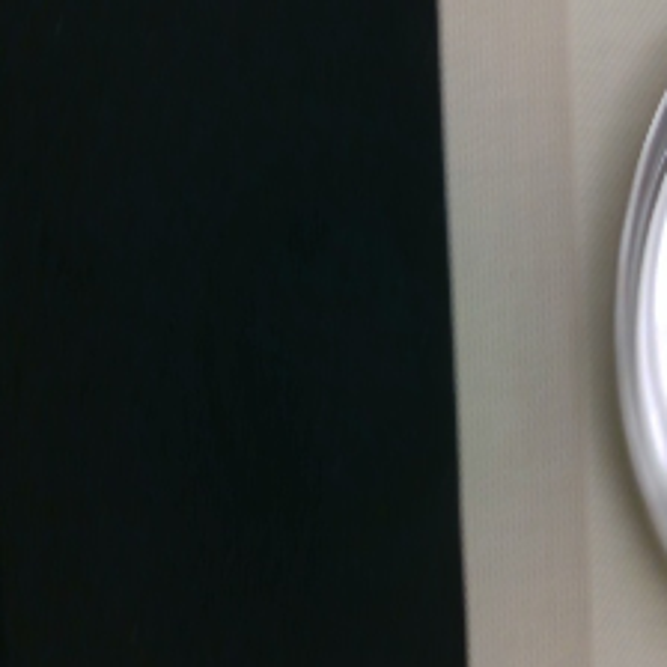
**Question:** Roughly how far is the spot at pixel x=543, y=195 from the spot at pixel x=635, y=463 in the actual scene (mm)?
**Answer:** I'd say 66 mm.

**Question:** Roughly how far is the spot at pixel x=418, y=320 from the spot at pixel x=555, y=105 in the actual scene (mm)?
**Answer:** I'd say 65 mm.

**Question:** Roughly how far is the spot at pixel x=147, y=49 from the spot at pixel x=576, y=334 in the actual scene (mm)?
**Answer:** I'd say 152 mm.

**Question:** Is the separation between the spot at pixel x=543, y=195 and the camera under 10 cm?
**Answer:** no

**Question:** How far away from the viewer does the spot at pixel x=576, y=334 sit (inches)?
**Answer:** The depth is 9.6 in.

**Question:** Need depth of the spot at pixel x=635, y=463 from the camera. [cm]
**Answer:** I'd estimate 24.1 cm.

